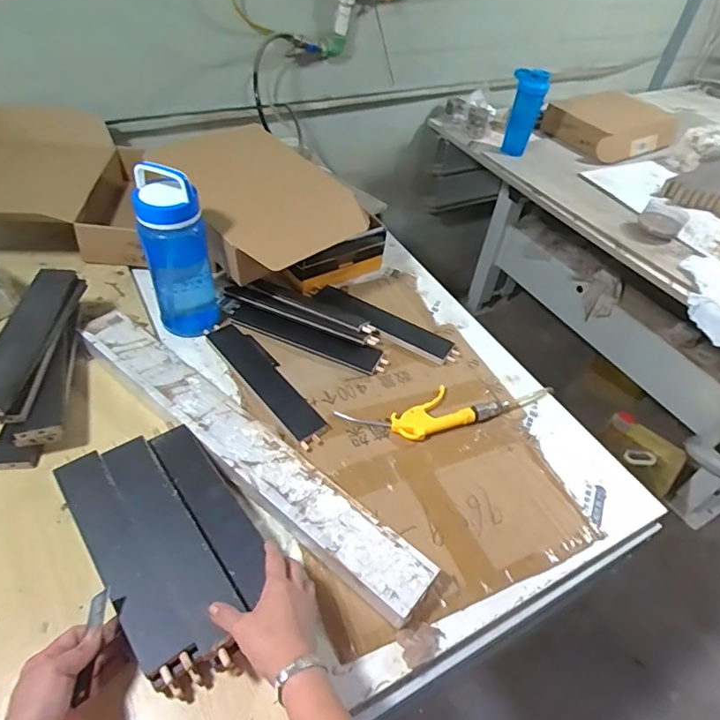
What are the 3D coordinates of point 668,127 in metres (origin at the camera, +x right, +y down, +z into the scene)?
(1.003, -0.757, 1.654)

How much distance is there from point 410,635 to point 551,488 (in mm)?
306

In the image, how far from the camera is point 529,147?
1.567 meters

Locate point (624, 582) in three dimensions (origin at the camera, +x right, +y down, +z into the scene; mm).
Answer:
(756, 637, 1455)

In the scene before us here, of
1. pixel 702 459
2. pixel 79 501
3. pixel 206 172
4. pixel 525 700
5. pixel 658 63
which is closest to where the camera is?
pixel 79 501

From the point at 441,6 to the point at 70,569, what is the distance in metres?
1.631

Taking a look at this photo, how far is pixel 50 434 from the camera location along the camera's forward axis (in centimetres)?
67.8

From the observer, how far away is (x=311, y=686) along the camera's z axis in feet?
1.429

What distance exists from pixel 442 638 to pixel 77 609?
1.362ft

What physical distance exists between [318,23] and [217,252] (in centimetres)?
83.4

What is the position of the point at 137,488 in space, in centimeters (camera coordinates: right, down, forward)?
(-27.2, 15.7, 62.5)

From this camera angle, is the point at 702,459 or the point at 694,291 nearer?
the point at 694,291

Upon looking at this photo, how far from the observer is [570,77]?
1.835 metres

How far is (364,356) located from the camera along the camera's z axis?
89.7 cm

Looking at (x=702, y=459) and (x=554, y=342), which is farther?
(x=554, y=342)

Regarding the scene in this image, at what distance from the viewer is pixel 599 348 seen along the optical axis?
1828 mm

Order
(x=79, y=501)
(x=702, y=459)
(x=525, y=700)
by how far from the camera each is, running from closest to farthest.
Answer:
1. (x=79, y=501)
2. (x=525, y=700)
3. (x=702, y=459)

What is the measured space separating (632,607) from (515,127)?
1419 millimetres

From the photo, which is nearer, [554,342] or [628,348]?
[628,348]

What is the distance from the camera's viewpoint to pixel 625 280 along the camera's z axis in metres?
1.712

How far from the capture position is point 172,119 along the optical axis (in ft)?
4.229

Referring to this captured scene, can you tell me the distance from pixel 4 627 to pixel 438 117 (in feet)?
5.721

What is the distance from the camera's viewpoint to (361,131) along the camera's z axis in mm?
1603
